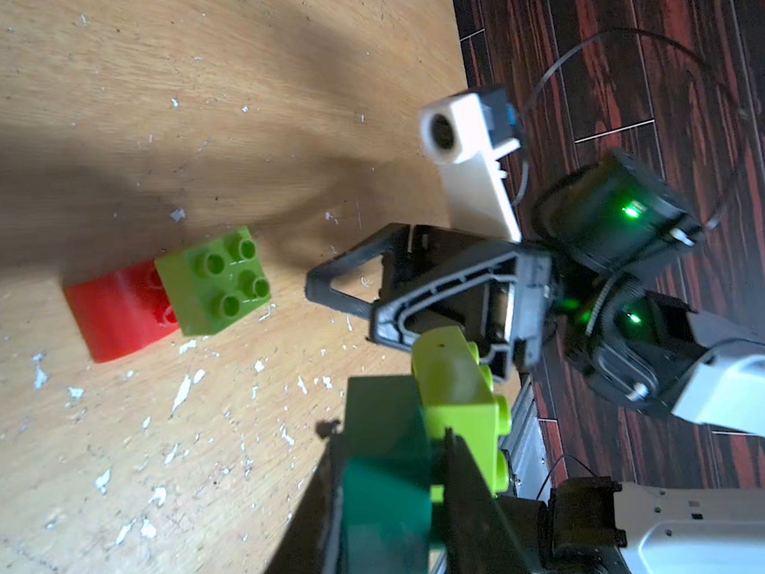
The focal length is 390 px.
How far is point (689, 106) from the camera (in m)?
0.57
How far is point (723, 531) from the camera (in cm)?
32.9
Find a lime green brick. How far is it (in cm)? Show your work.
Location: (214, 281)
Edges: (202, 245), (231, 323)
Span in pixels = √((231 - 202)² + (323 - 245)²) = 83 px
Real span ≈ 3.0 cm
Distance from the camera = focal length × real span / span in pixels = 390 × 3.0 / 83 = 14.1 cm
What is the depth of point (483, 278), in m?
0.21
